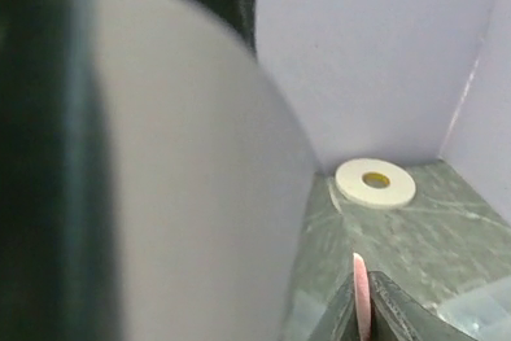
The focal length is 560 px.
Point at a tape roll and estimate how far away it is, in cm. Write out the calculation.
Pixel: (375, 183)
Endpoints: (336, 183), (414, 183)
Size in the image = 414 - 336 = 78 px
Actual size: about 12.2 cm
Distance = focal length * actual size / size in the image = 560 * 12.2 / 78 = 87.6 cm
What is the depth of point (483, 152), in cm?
87.6
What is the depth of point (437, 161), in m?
0.946
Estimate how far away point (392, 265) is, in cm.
72.0
